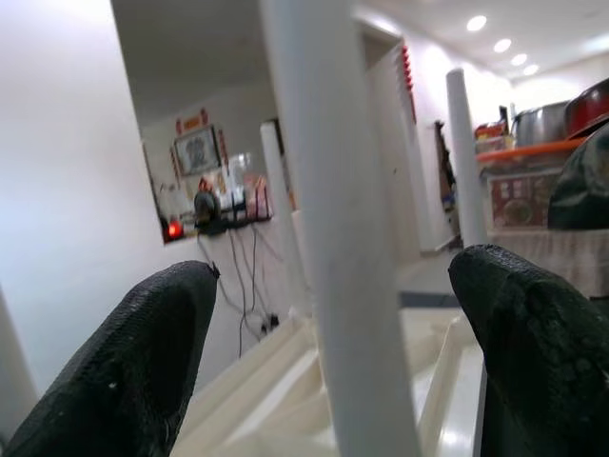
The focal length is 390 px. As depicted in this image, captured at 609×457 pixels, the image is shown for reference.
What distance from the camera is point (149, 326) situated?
0.229ft

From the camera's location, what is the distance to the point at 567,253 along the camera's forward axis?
3.661 ft

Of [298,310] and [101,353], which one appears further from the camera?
[298,310]

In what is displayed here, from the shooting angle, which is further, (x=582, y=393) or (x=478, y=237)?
(x=478, y=237)

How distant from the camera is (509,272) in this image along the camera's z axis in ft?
0.258

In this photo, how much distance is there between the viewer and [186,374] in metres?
0.081

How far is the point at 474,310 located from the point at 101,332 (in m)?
0.078

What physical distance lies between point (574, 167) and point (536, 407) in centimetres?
126.6

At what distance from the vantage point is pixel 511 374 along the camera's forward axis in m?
0.074

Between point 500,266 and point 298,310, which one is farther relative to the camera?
point 298,310

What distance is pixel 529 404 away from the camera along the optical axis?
70 millimetres

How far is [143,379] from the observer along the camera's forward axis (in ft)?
0.216

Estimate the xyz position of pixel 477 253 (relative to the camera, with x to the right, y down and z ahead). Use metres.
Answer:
(0.042, 0.007, 0.093)

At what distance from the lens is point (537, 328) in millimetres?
67

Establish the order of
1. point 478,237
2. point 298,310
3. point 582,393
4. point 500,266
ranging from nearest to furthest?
point 582,393, point 500,266, point 478,237, point 298,310

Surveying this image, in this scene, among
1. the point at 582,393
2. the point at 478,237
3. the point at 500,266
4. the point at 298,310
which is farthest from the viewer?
the point at 298,310

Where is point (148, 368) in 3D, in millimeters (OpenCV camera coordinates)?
(-27, 25, 68)

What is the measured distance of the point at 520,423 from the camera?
0.242ft

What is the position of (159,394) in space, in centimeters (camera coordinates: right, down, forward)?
(-2.7, 3.1, 7.0)

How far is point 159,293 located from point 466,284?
2.77 inches

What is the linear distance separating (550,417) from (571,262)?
1.282 m

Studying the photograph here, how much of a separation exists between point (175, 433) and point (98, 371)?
0.025 metres
